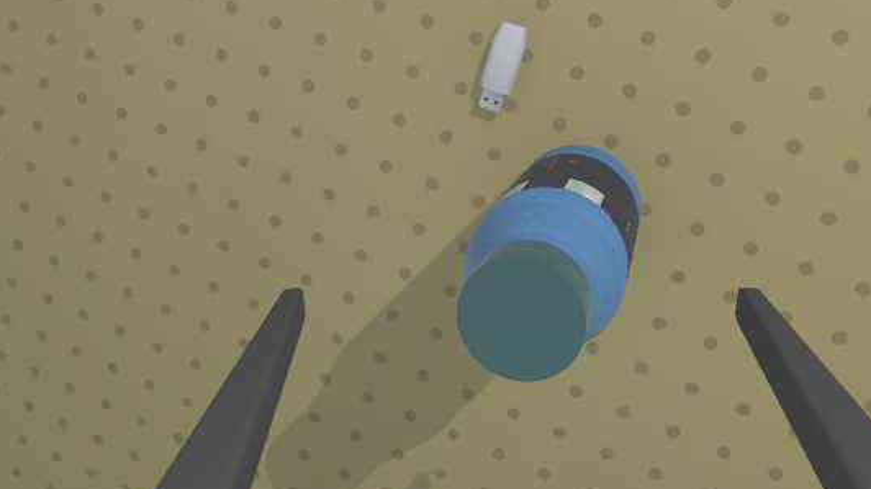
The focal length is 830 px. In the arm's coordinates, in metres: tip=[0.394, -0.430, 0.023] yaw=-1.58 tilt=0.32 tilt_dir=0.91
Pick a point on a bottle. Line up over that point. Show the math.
Bottle: pixel (549, 264)
Where the gripper would land: (536, 271)
Error right in the image ~ 0.003 m
Error up in the image ~ 0.002 m
Image right, in the arm's axes = (cos(yaw), sin(yaw)) = (cos(-1.58), sin(-1.58)) = (-0.009, -1.000)
Image up, in the arm's axes = (-sin(yaw), cos(yaw)) = (1.000, -0.009)
Move = error right * image right + error up * image up = 0.003 * (-0.009, -1.000) + 0.002 * (1.000, -0.009) = (0.002, -0.003) m
Target = tip + move = (0.394, -0.430) + (0.002, -0.003) = (0.396, -0.433) m
Distance to move = sqrt(0.002**2 + (-0.003)**2) = 0.004 m
Lined up already (within 0.02 m)? 0.004 < 0.02, so yes
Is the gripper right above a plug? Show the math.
Plug: pixel (501, 66)
Where the gripper would land: (536, 271)
Error right in the image ~ -0.028 m
Error up in the image ~ 0.036 m
Image right, in the arm's axes = (cos(yaw), sin(yaw)) = (cos(-1.58), sin(-1.58)) = (-0.009, -1.000)
Image up, in the arm's axes = (-sin(yaw), cos(yaw)) = (1.000, -0.009)
Move = error right * image right + error up * image up = -0.028 * (-0.009, -1.000) + 0.036 * (1.000, -0.009) = (0.036, 0.028) m
Target = tip + move = (0.394, -0.430) + (0.036, 0.028) = (0.430, -0.402) m
Distance to move = sqrt(0.036**2 + 0.028**2) = 0.046 m
Lined up (within 0.02 m)? 0.046 >= 0.02, so no
